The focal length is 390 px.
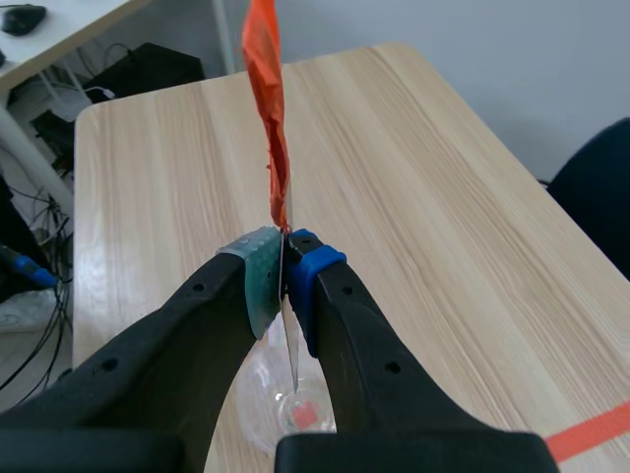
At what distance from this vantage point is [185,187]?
52.7cm

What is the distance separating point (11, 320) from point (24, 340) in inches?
2.78

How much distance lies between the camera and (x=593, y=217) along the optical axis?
568 millimetres

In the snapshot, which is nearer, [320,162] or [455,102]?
[320,162]

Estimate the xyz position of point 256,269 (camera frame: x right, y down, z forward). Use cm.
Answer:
(-1.8, 1.0, 10.7)

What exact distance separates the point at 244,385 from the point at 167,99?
0.491m

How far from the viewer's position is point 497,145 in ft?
1.850

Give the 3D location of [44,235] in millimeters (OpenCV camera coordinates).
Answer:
(-914, 2, 1257)

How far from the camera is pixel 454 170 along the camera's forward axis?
53.5 centimetres

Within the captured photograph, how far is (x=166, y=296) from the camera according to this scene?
0.435 m

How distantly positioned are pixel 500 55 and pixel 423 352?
29.51 inches

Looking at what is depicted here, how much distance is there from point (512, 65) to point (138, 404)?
997mm

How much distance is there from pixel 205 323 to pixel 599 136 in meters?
0.641

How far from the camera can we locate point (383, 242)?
470 mm

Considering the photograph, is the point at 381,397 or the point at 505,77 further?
the point at 505,77

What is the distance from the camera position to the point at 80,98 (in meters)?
1.062

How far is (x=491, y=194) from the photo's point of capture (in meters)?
0.510

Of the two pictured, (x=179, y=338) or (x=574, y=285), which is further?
(x=574, y=285)

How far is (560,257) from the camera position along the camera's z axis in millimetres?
453

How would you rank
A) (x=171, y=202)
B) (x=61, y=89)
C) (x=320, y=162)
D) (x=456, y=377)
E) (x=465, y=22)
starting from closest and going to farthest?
(x=456, y=377), (x=171, y=202), (x=320, y=162), (x=465, y=22), (x=61, y=89)

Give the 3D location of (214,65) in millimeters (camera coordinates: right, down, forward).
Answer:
(-371, -585, 1326)

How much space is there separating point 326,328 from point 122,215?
48.9 centimetres

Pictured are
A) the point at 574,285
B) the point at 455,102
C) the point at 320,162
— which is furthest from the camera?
the point at 455,102
